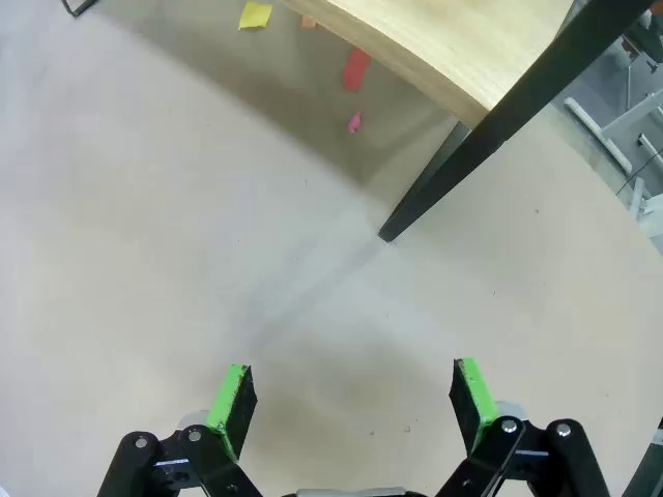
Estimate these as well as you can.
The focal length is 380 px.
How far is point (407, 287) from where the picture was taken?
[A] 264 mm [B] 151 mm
[A]
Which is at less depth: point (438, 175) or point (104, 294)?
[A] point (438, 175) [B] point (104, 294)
[A]
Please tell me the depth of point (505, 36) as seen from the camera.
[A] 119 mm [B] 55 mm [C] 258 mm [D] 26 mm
[A]
